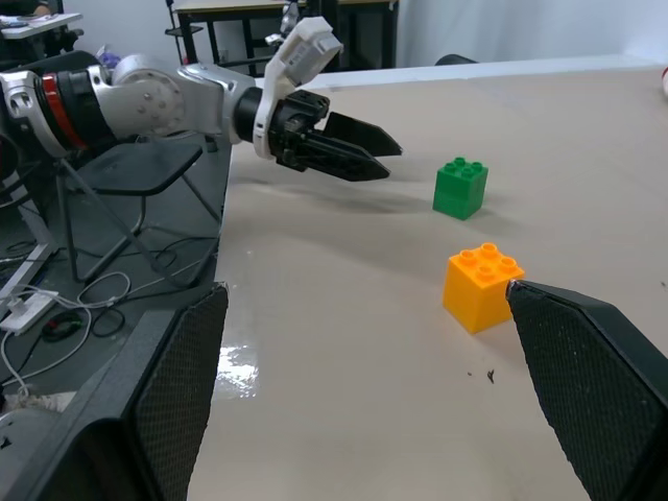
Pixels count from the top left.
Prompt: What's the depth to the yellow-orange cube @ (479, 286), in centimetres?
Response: 22.0 centimetres

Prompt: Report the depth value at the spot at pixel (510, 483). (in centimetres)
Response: 16.9 centimetres

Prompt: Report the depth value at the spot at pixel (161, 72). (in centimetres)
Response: 32.7 centimetres

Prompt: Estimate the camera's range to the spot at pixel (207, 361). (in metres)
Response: 0.083 metres

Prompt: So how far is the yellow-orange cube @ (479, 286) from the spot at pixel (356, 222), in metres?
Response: 0.142 metres

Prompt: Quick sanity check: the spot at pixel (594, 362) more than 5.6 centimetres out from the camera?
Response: yes

